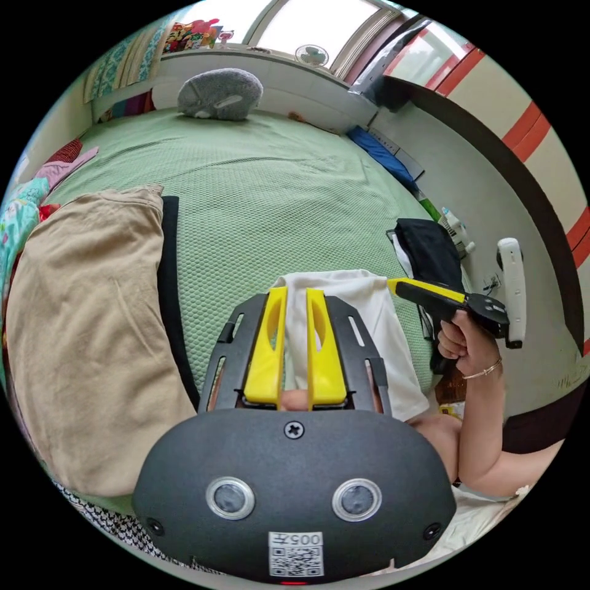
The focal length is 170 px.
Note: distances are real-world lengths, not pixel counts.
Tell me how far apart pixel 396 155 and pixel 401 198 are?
0.77 meters

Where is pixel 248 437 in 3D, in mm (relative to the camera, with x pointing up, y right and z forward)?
(-44, -16, 43)

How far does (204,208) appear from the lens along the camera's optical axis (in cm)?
28.1

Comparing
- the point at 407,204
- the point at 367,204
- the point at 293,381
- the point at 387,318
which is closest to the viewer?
the point at 293,381

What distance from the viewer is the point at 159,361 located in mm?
133

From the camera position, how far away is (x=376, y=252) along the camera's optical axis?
0.42 metres

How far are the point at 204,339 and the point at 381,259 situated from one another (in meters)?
0.43

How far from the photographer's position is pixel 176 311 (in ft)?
0.61

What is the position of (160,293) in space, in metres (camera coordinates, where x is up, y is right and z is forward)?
(0.006, -0.167, 0.172)

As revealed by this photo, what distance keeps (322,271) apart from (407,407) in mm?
332

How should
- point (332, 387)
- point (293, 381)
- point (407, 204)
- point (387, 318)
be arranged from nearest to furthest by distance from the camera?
1. point (332, 387)
2. point (293, 381)
3. point (387, 318)
4. point (407, 204)

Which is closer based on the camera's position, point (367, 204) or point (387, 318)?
point (387, 318)

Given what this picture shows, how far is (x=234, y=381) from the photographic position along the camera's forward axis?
0.07 meters

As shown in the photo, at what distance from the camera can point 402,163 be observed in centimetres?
96.5

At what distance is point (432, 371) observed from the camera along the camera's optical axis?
343mm

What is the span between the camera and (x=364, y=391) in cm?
6.3

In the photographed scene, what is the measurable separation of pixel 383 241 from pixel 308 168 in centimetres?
36.9

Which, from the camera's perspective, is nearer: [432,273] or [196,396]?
[196,396]

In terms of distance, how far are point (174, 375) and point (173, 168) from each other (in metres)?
0.48

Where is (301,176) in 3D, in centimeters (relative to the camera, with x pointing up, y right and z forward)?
(37.4, 1.2, 45.2)

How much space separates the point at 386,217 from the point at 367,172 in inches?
17.49

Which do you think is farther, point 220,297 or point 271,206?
point 271,206

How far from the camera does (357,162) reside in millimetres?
758
